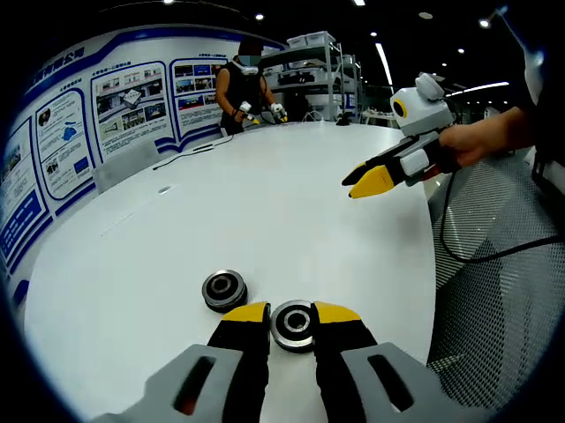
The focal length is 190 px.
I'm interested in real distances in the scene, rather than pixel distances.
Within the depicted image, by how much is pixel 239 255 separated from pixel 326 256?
0.101m

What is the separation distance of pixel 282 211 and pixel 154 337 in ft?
0.807

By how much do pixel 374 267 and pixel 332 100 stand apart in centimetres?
225.9

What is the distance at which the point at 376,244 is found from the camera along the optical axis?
0.208 meters

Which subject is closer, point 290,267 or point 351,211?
point 290,267

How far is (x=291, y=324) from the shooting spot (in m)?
0.121

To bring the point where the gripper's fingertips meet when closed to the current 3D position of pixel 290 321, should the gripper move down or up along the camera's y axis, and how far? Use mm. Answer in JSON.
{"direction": "down", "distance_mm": 20}

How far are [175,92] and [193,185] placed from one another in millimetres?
2079

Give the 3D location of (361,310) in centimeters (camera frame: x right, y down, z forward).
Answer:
(6.4, 8.3, 14.1)

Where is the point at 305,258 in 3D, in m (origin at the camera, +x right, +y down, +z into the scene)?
(0.019, 0.047, 0.203)

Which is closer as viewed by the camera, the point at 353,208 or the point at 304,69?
the point at 353,208

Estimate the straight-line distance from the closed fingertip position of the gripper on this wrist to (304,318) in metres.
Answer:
0.022

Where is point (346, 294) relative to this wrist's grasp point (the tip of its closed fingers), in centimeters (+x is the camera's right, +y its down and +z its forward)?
(5.1, 1.5, 4.2)

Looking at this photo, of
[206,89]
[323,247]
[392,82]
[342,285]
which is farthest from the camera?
[392,82]

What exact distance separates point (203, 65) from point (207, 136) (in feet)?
3.407

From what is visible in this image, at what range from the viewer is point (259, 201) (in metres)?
0.323

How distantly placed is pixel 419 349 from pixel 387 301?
59mm

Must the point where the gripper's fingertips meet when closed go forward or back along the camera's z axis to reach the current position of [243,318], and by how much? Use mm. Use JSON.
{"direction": "back", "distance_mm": 37}

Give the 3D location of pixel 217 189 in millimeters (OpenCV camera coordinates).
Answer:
(-154, -57, 386)

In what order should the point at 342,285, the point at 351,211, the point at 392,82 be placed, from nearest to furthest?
the point at 342,285
the point at 351,211
the point at 392,82

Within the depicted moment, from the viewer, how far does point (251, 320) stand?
7.7 cm

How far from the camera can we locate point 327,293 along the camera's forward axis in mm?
162

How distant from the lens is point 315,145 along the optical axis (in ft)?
2.153

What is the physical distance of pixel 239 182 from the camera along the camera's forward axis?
407 mm

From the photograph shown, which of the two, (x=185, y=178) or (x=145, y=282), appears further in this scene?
(x=185, y=178)

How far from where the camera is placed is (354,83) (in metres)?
2.488

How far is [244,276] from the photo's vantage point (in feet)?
0.613
